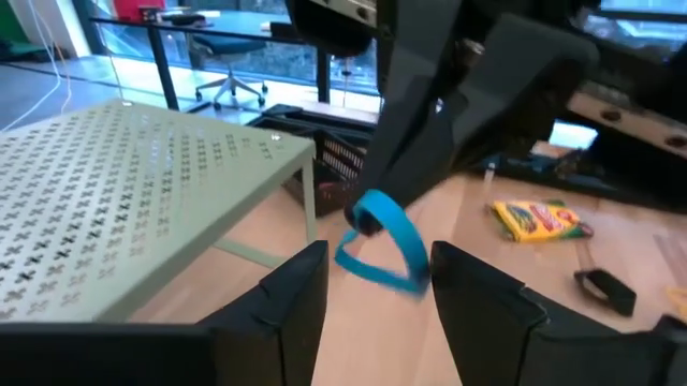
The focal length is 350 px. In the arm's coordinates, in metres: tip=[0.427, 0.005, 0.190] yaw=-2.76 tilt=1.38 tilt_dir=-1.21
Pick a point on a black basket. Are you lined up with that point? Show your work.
Black basket: at (337, 162)
Spot straight below the gripper: (378, 256)
Gap right in the image ≈ -0.014 m
Gap up in the image ≈ 0.394 m
Image right, in the arm's axes = (cos(yaw), sin(yaw)) = (cos(-2.76), sin(-2.76)) = (-0.928, -0.372)
Image up, in the arm's axes = (-sin(yaw), cos(yaw)) = (0.372, -0.928)
Move = gap right · image right + gap up · image up = -0.014 · (-0.928, -0.372) + 0.394 · (0.372, -0.928) = (0.160, -0.360) m
Target = tip + move = (0.427, 0.005) + (0.160, -0.360) = (0.587, -0.355) m
Distance to move = √(0.160² + (-0.360)²) = 0.394 m
Lined up (within 0.02 m)? 0.394 ≥ 0.02, so no
